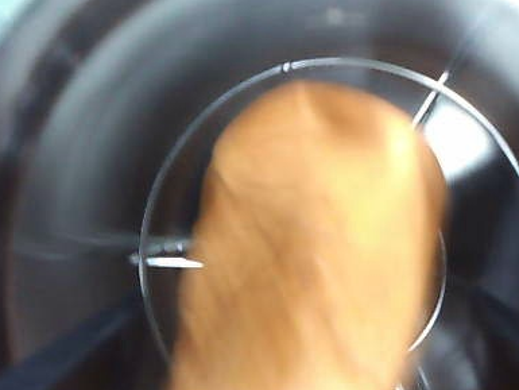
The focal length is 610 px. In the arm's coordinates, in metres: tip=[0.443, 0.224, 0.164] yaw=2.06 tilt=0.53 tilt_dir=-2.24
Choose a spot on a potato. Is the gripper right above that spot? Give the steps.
Potato: at (308, 288)
Going straight down, the gripper lands at: (309, 311)
Error right in the image: about 0.002 m
Error up in the image: about 0.006 m
Image right, in the arm's axes = (cos(yaw), sin(yaw)) = (cos(2.06), sin(2.06)) = (-0.470, 0.883)
Image up, in the arm's axes = (-sin(yaw), cos(yaw)) = (-0.883, -0.470)
Move = error right * image right + error up * image up = 0.002 * (-0.470, 0.883) + 0.006 * (-0.883, -0.470) = (-0.006, -0.001) m
Target = tip + move = (0.443, 0.224) + (-0.006, -0.001) = (0.437, 0.223) m
Distance to move = sqrt((-0.006)^2 + (-0.001)^2) = 0.006 m
Lined up (within 0.02 m)? 0.006 < 0.02, so yes
